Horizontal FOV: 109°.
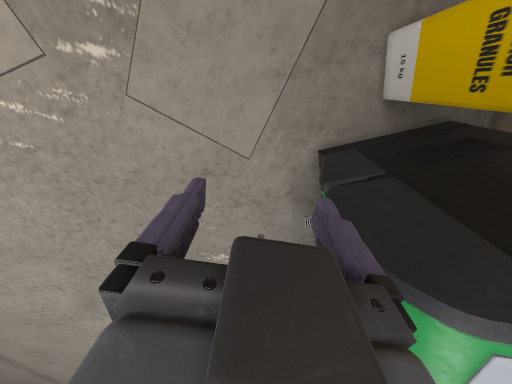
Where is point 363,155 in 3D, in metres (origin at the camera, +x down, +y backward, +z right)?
(-0.177, -0.886, 0.521)

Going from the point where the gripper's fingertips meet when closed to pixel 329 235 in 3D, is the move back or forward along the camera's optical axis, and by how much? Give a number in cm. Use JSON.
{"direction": "back", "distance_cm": 3.3}

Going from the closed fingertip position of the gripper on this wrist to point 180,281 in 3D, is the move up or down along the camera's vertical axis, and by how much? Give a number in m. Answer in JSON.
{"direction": "down", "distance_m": 0.022}

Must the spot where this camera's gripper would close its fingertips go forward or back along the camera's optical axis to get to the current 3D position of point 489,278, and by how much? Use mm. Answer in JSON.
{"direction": "forward", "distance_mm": 181}

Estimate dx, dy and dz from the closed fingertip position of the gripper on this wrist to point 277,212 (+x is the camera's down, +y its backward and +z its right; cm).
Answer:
(14.4, -120.0, 15.6)

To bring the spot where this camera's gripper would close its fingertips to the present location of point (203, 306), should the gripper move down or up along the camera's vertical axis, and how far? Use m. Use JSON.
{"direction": "down", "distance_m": 0.027}

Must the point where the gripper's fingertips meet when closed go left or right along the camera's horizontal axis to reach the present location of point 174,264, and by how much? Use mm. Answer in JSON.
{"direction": "left", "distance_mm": 34}

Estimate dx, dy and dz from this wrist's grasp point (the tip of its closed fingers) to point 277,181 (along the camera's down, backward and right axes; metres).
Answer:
(-0.079, -1.071, 0.140)

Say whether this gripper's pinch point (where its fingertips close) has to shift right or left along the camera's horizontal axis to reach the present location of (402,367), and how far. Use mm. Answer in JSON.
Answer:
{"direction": "right", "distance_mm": 36}

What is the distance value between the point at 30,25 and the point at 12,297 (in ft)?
9.468

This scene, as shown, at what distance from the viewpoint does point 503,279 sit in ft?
1.090

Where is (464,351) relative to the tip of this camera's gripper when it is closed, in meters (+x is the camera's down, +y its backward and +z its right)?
(0.291, -0.184, 0.387)

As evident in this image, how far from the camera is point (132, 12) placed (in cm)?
82.5

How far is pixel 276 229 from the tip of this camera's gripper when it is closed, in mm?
1325

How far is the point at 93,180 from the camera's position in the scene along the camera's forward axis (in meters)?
1.271

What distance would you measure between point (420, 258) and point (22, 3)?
1777 mm

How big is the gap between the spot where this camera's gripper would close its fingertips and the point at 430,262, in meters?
0.456

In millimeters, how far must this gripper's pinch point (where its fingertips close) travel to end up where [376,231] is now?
471

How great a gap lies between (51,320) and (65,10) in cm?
336.1

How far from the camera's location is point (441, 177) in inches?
24.51
